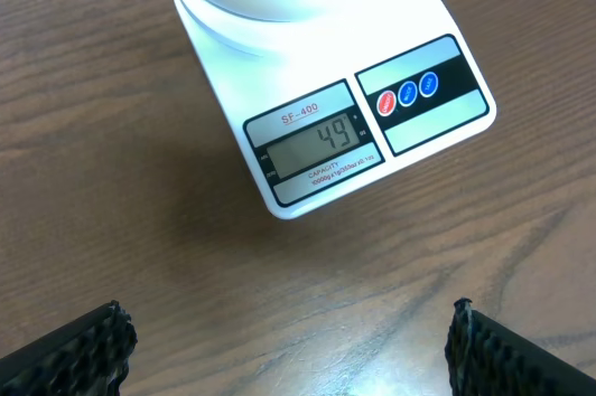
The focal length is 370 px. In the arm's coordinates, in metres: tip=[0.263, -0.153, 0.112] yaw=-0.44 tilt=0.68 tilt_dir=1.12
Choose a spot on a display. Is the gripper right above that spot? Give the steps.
Display: pixel (324, 140)
Where the gripper would land: (290, 305)
Error right in the image ≈ 0.019 m
Error up in the image ≈ 0.094 m
Image right, in the arm's axes = (cos(yaw), sin(yaw)) = (cos(-0.44), sin(-0.44)) = (0.905, -0.426)
Image up, in the arm's axes = (-sin(yaw), cos(yaw)) = (0.426, 0.905)
Move = error right × image right + error up × image up = 0.019 × (0.905, -0.426) + 0.094 × (0.426, 0.905) = (0.057, 0.077) m
Goal = tip + move = (0.263, -0.153) + (0.057, 0.077) = (0.320, -0.076) m
Length of the move = √(0.057² + 0.077²) = 0.096 m
Lined up (within 0.02 m)? 0.096 ≥ 0.02, so no
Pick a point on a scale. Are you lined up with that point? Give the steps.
Scale: pixel (348, 84)
Where the gripper would land: (290, 305)
Error right in the image ≈ 0.033 m
Error up in the image ≈ 0.128 m
Image right, in the arm's axes = (cos(yaw), sin(yaw)) = (cos(-0.44), sin(-0.44)) = (0.905, -0.426)
Image up, in the arm's axes = (-sin(yaw), cos(yaw)) = (0.426, 0.905)
Move = error right × image right + error up × image up = 0.033 × (0.905, -0.426) + 0.128 × (0.426, 0.905) = (0.084, 0.102) m
Goal = tip + move = (0.263, -0.153) + (0.084, 0.102) = (0.347, -0.051) m
Length of the move = √(0.084² + 0.102²) = 0.132 m
Lined up (within 0.02 m)? 0.132 ≥ 0.02, so no
